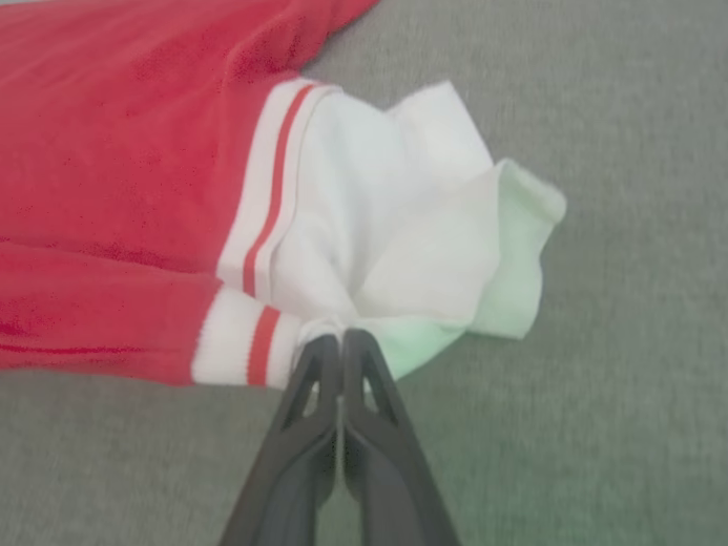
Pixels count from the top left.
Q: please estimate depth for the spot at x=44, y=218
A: Estimated at 193 millimetres.
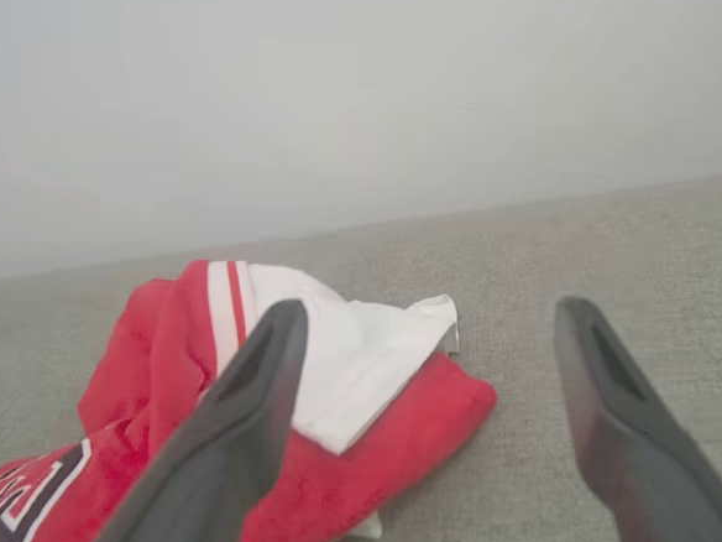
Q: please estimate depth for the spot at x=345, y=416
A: Estimated at 206 millimetres.
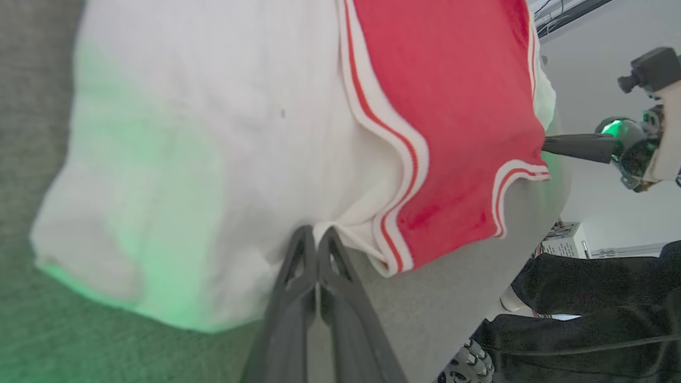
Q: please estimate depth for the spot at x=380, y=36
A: Estimated at 149 millimetres.
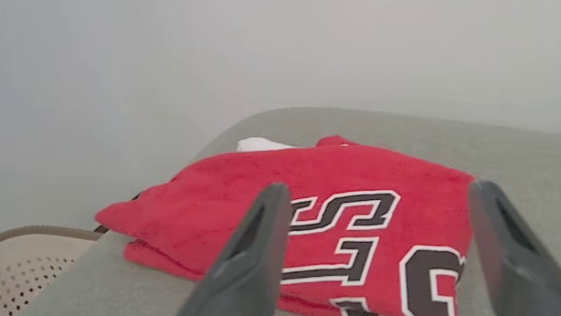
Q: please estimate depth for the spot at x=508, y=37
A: Estimated at 532 millimetres.
